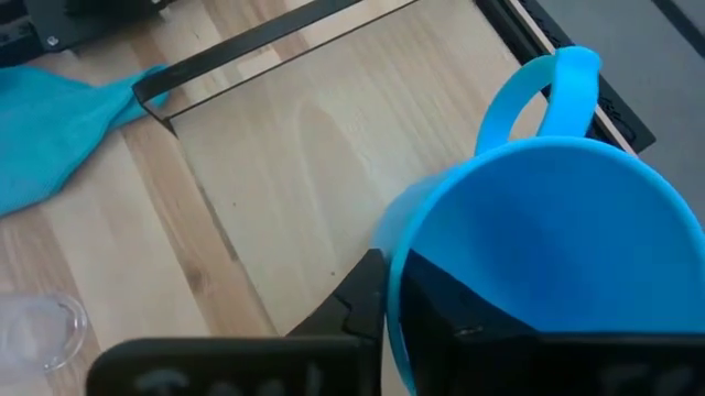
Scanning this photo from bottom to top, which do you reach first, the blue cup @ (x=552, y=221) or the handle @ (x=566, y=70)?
the blue cup
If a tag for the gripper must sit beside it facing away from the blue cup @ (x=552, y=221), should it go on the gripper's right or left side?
left
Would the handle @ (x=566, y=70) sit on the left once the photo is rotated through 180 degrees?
yes
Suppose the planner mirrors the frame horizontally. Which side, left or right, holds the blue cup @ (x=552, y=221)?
left
